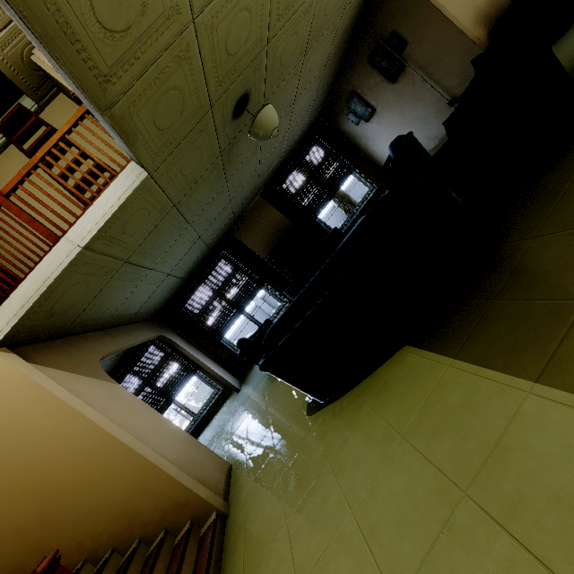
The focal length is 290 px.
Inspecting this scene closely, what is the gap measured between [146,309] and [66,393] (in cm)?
350

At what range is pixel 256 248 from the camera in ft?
26.0

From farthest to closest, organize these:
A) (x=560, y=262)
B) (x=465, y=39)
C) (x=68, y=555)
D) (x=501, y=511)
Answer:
(x=465, y=39)
(x=68, y=555)
(x=560, y=262)
(x=501, y=511)

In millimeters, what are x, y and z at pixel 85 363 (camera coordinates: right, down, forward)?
(-2536, 966, 3615)

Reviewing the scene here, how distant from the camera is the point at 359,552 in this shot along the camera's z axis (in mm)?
1407

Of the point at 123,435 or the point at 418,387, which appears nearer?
the point at 418,387

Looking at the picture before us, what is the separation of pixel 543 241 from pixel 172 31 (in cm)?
287

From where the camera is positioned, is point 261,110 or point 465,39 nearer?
point 261,110

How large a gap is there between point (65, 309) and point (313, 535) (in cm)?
344

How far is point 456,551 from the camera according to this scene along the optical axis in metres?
1.07

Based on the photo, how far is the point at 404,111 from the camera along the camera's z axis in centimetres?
648

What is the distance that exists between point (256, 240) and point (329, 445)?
6.33 meters

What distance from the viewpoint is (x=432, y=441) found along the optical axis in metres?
1.47

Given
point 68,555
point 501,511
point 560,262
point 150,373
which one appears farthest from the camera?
point 150,373

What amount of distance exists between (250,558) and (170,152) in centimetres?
369

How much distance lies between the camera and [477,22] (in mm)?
4633

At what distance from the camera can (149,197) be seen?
10.8 ft

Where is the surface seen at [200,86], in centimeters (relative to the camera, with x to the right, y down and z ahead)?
(-83, -191, 274)

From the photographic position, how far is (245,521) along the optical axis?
2553 mm

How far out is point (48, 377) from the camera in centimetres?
297

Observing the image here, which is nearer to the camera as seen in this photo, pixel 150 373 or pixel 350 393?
pixel 350 393

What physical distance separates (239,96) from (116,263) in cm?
258

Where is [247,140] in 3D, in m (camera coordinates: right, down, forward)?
(-0.64, -2.39, 4.67)
